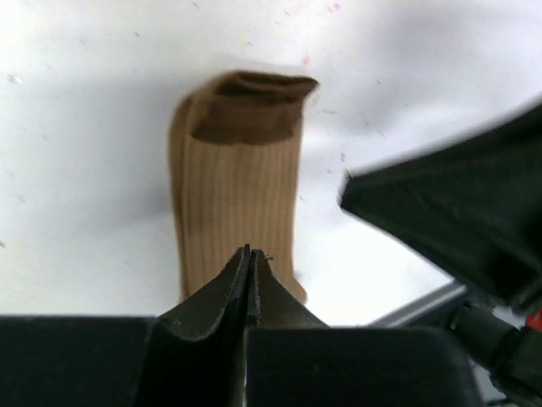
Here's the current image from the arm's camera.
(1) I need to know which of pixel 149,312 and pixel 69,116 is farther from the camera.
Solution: pixel 149,312
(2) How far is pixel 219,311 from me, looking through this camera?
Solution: approximately 8 centimeters
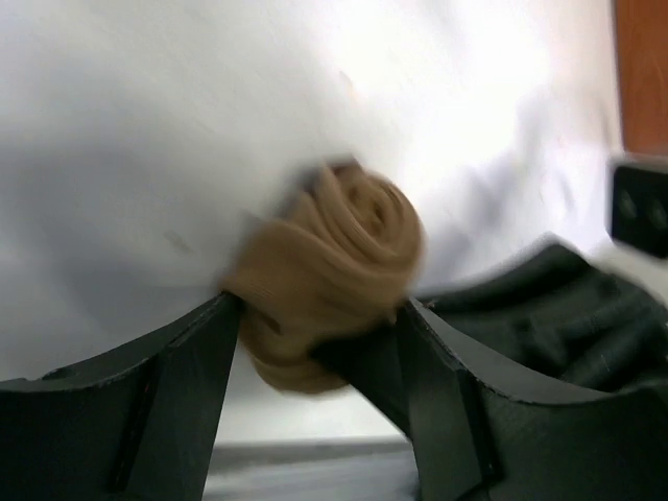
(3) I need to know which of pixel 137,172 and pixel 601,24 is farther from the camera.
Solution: pixel 601,24
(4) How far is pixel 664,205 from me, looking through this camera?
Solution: approximately 17 centimeters
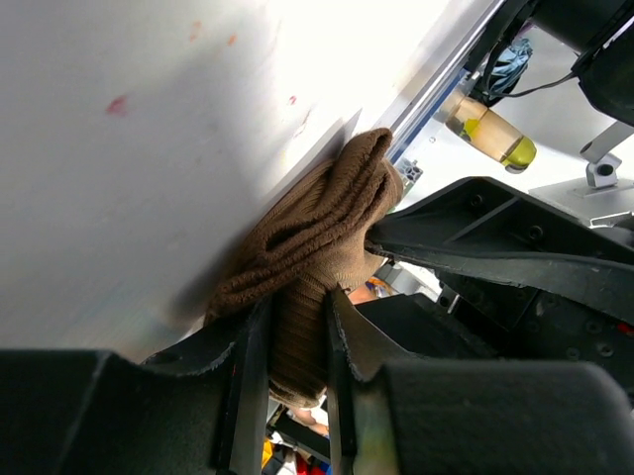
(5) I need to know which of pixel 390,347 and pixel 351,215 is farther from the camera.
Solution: pixel 351,215
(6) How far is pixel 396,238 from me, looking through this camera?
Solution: approximately 15 centimeters
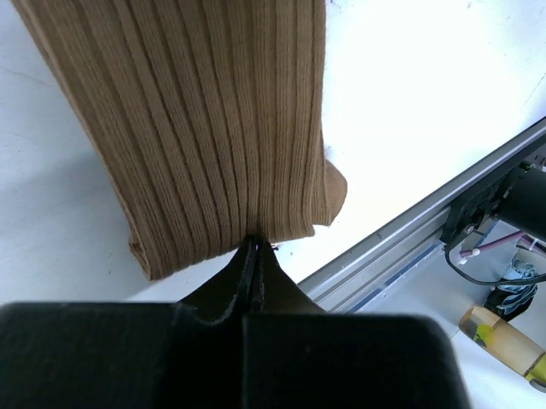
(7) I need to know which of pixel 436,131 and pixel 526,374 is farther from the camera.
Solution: pixel 526,374
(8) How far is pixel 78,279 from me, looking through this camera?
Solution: approximately 12 centimeters
